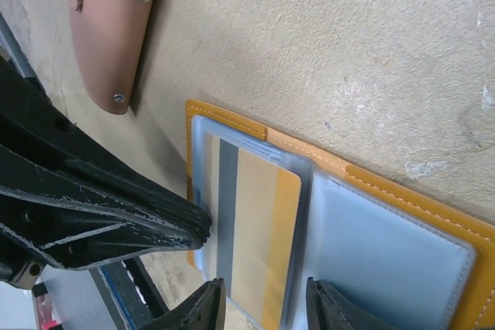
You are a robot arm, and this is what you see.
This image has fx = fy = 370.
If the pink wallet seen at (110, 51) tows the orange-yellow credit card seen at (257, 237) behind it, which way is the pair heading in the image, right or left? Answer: left
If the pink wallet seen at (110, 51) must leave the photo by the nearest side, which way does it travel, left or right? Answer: left
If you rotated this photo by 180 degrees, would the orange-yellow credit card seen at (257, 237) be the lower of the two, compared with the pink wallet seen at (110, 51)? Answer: no
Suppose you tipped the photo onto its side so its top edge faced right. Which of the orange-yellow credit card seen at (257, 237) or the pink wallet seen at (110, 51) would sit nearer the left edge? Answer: the orange-yellow credit card
